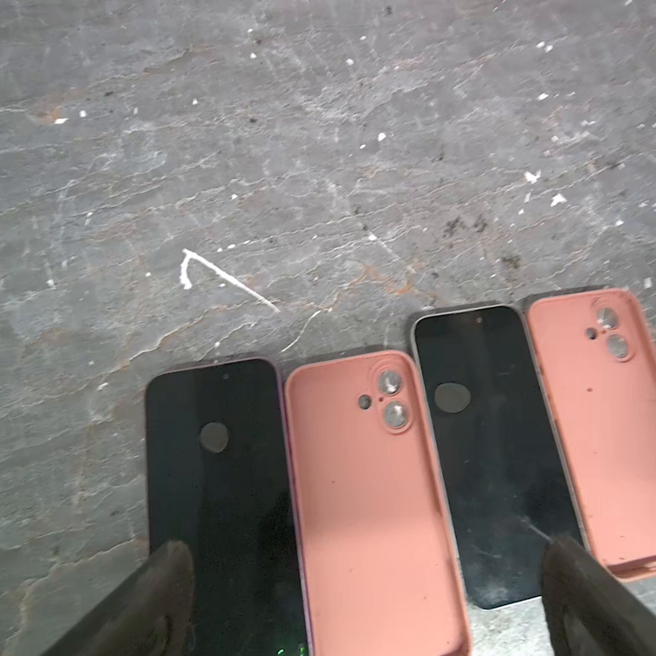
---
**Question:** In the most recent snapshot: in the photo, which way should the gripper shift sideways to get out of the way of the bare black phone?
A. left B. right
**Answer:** A.

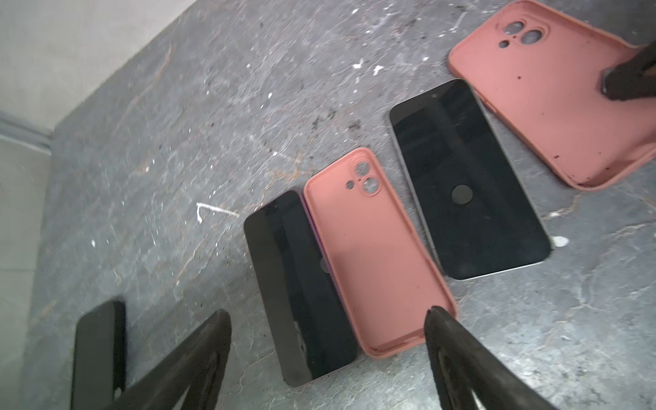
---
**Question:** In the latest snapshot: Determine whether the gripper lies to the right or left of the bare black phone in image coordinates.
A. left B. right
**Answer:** B.

